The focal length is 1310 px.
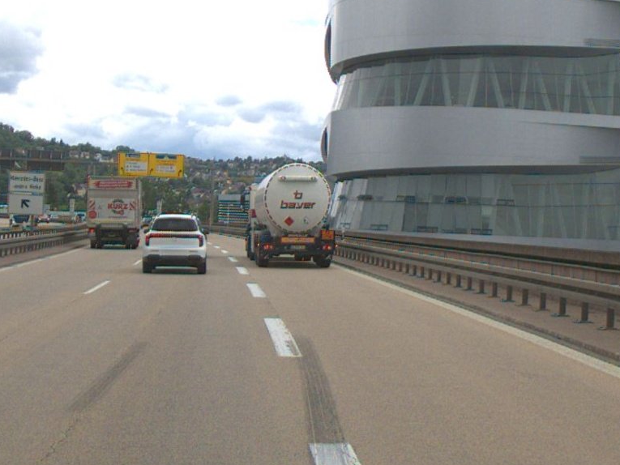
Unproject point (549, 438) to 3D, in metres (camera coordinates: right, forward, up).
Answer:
(1.75, 9.69, -1.44)

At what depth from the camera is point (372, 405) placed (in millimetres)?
11264

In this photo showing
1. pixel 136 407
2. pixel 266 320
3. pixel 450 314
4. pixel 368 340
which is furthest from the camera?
pixel 450 314

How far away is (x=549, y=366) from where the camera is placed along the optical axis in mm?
14646

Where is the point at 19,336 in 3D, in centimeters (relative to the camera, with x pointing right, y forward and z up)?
(-379, 1687, -130)

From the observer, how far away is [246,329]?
18942 mm

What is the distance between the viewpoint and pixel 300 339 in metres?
17.6

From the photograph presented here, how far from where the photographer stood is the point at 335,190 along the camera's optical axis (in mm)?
43117

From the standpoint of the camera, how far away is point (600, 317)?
21.3 metres

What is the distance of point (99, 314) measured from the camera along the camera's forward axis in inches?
838

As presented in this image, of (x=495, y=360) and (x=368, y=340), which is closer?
(x=495, y=360)

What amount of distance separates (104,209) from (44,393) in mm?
54164

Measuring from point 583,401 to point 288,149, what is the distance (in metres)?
32.0

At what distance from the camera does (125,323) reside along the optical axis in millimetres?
19616

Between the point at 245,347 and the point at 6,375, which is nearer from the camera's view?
the point at 6,375

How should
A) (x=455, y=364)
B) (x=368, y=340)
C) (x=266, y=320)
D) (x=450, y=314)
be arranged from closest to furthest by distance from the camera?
(x=455, y=364)
(x=368, y=340)
(x=266, y=320)
(x=450, y=314)

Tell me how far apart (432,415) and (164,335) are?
738 cm

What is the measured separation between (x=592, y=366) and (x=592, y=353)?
60.7 inches

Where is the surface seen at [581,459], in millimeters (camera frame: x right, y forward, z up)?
(1807, 8849, -1446)

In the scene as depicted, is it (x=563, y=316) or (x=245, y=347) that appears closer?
(x=245, y=347)

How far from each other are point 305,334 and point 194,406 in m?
7.10

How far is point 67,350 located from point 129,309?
7164mm

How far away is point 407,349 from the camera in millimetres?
16367
